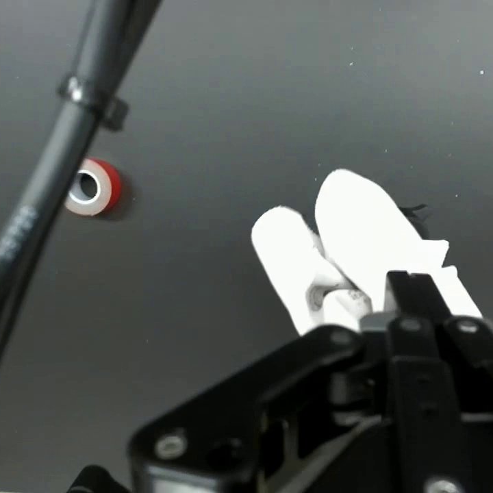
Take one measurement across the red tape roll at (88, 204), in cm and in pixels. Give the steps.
Actual size ≈ 5.3 cm
Edges: (84, 215), (107, 163)
Size in pixels = √((107 - 84)² + (215 - 163)²) = 57 px
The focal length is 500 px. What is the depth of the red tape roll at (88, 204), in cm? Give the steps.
Depth = focal length · actual size / size in pixels = 500 · 5.3 / 57 = 46.5 cm
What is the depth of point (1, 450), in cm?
55.0
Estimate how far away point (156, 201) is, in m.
0.49
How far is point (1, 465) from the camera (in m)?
0.55
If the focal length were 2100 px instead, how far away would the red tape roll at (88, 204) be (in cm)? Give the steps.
Depth = focal length · actual size / size in pixels = 2100 · 5.3 / 57 = 195.3 cm
